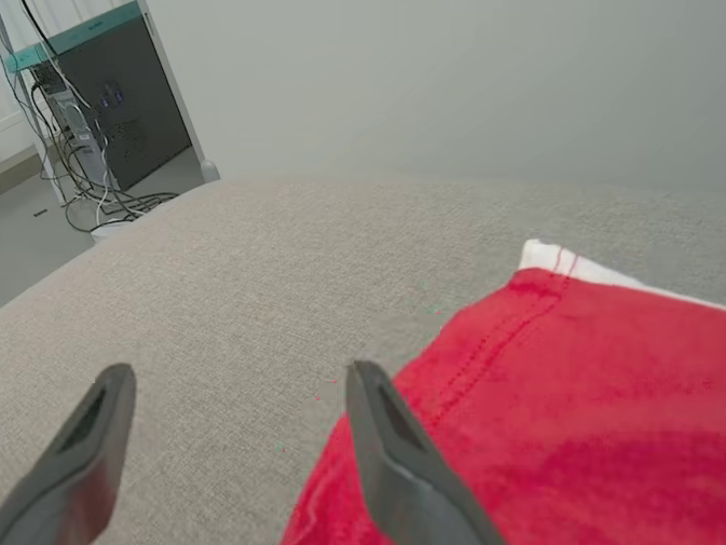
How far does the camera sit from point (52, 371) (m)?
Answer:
About 0.314 m.
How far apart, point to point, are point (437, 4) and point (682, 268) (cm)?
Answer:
About 47.7 cm.
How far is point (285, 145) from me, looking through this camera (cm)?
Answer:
About 88.1 cm.
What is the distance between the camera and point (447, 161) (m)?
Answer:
About 0.740 m.
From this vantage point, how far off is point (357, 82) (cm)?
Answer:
About 74.9 cm.
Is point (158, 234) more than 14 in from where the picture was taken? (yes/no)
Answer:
Yes.
